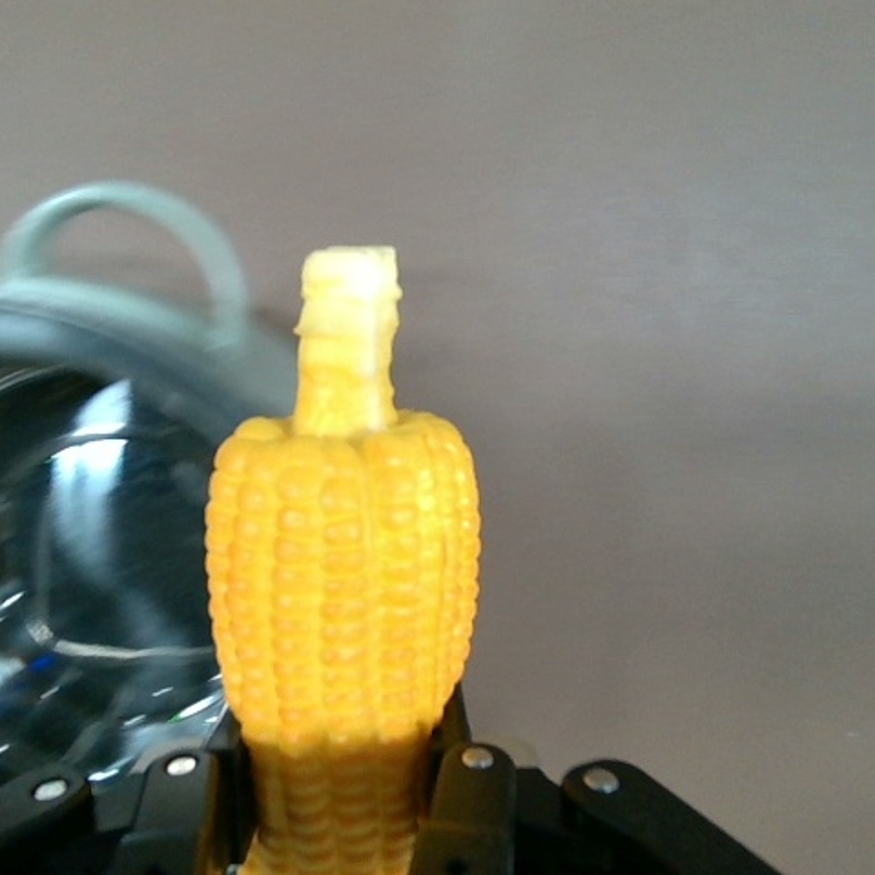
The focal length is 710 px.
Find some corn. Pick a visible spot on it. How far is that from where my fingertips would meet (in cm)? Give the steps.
Where the fingertips would meet: at (350, 697), depth ≈ 16.4 cm
Corn: at (341, 514), depth ≈ 11.4 cm
Forward = object depth - fingertip depth = 11.4 - 16.4 = -5.0 cm
Right of the fingertips ≈ 0.2 cm
Down from the fingertips ≈ -4.8 cm
Total distance = √(forward² + right² + down²) = √((-5.0)² + 0.2² + (-4.8)²) = 6.9 cm
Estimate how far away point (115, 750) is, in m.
0.318
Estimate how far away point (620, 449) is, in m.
0.334
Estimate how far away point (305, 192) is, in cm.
31.7
